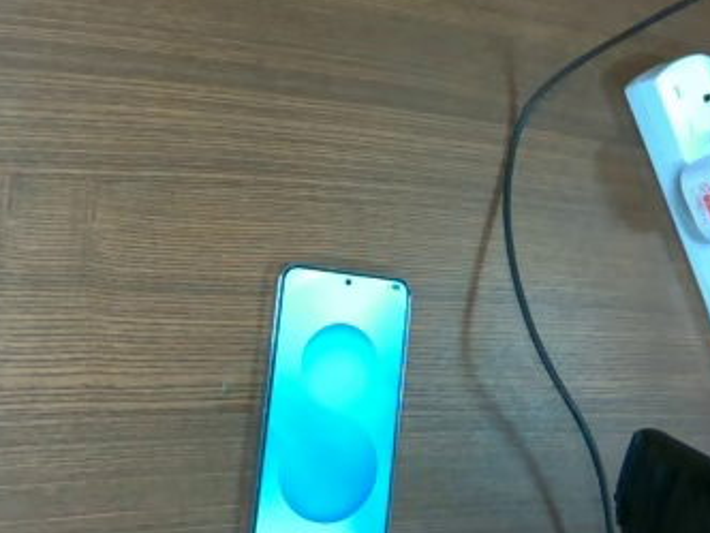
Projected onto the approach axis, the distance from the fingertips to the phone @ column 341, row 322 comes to 0.215 meters.
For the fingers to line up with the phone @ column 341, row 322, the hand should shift 0.024 meters right.
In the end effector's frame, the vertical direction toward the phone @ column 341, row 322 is down.
